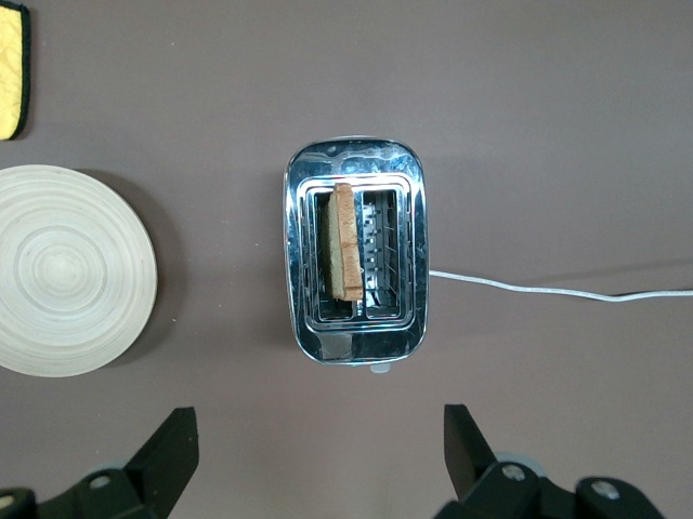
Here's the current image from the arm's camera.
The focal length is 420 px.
The toast seen at [344, 241] appears at a camera distance of 15.9 inches.
Along the camera's viewing axis, the plate seen at [68, 271] is 24.1 inches out.
From the lens, the toaster seen at [356, 344] is about 18.2 inches away.
The surface at [471, 115] lies at roughly 24.2 inches from the camera.
The photo places the surface at [591, 336] at a depth of 26.1 inches.
Seen from the camera, the surface at [582, 397] lies at a depth of 26.5 inches.
Comparing how far the surface at [244, 43] and the surface at [390, 142] are from the camera, the farther is the surface at [244, 43].
The Euclidean distance from the plate seen at [68, 271] to the toaster seen at [356, 344] measures 17.9 inches.
